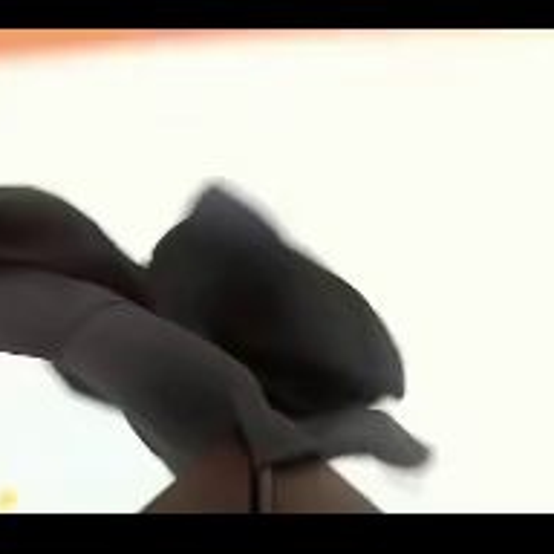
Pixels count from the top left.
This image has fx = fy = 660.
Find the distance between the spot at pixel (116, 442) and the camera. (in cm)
approximately 59.0 cm

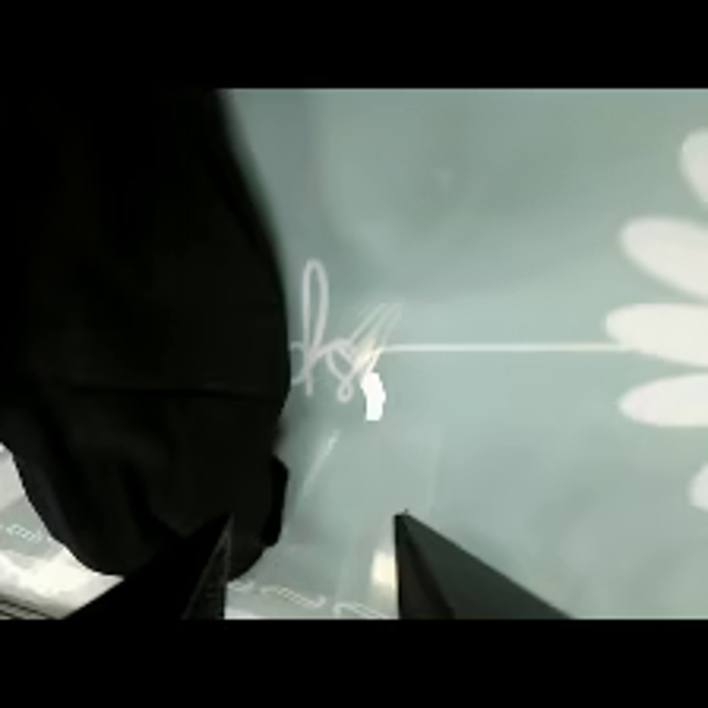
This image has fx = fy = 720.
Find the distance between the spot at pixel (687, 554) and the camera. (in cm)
approximately 21.0 cm

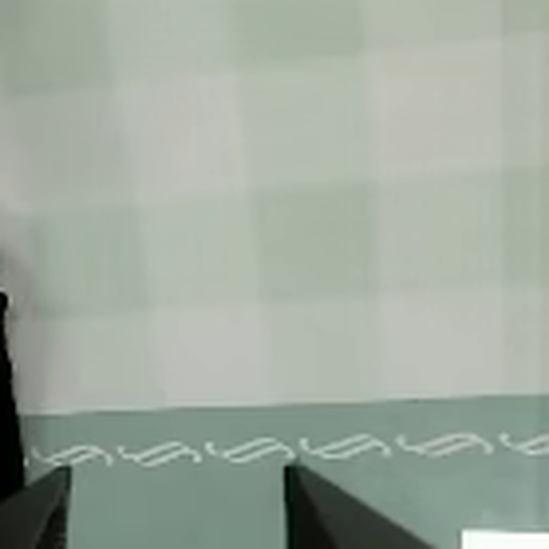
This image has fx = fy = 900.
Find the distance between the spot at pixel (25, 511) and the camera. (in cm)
approximately 15.9 cm

